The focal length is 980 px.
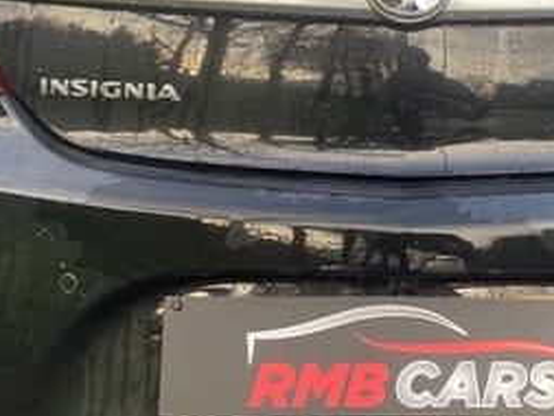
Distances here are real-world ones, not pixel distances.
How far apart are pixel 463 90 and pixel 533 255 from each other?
25 centimetres

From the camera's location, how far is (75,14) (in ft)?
4.70

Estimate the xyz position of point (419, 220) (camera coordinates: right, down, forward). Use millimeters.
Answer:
(191, 17, 1311)

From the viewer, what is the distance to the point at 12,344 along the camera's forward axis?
1437mm

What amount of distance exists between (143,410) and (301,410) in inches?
8.5

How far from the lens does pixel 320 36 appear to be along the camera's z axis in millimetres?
1361

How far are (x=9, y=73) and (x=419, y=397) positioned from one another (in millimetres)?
744

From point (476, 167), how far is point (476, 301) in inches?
7.3

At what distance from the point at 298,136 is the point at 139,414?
44 centimetres

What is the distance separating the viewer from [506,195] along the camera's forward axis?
1.32 m

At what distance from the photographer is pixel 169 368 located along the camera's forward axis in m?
1.39

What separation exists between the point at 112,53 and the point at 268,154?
0.26m

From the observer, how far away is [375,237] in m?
1.32

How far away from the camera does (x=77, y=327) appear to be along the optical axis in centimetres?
141

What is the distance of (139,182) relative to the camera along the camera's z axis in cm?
140

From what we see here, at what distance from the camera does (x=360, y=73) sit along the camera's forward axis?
1.36 metres

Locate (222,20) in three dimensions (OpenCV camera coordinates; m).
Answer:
(-0.07, -0.26, 1.38)

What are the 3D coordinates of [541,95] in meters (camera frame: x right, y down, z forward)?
(0.37, -0.16, 1.34)
